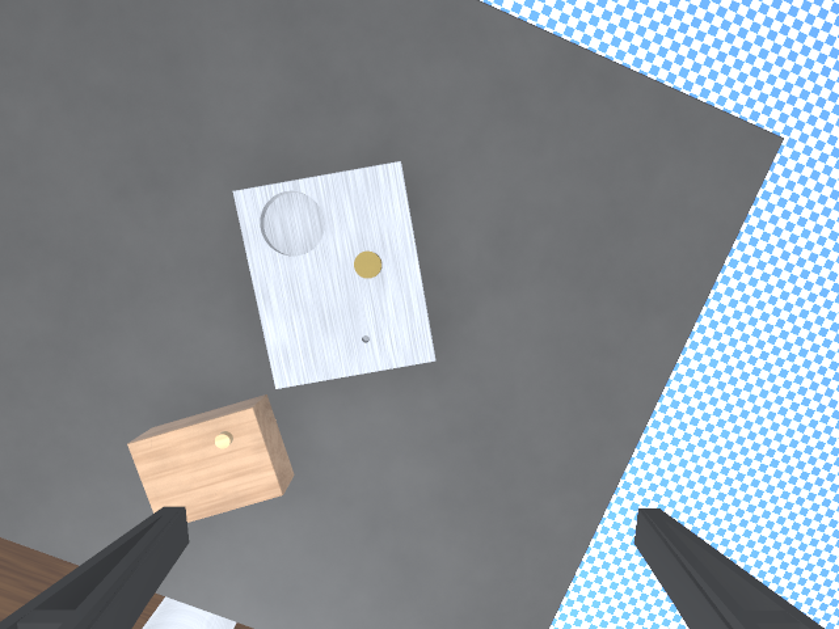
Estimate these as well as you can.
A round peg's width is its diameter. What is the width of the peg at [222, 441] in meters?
approx. 0.011 m

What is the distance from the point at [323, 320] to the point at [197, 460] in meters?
approx. 0.143 m

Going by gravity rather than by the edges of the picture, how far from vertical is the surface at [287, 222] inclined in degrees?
approx. 90°

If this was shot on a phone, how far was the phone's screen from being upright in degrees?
approx. 83°

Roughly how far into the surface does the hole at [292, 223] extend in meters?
approx. 0.009 m

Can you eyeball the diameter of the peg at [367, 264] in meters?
approx. 0.019 m

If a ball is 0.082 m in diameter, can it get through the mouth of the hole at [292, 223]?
no

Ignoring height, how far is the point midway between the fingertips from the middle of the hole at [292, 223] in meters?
approx. 0.117 m

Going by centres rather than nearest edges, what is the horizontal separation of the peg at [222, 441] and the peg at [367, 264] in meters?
approx. 0.169 m

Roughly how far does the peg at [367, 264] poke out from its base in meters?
approx. 0.011 m

